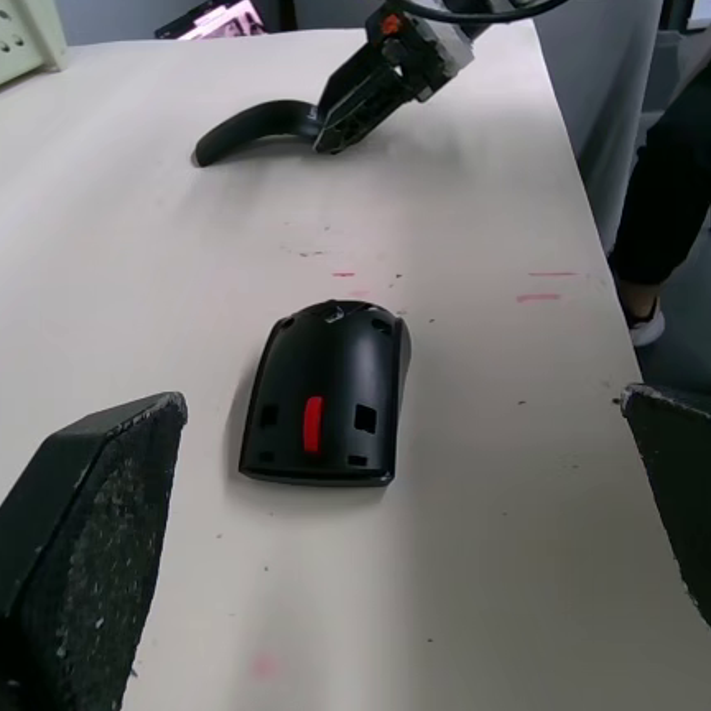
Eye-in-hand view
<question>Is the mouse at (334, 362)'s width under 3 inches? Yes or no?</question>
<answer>Yes.</answer>
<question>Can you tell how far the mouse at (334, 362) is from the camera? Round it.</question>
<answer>The camera is 0.25 meters from the mouse at (334, 362).</answer>
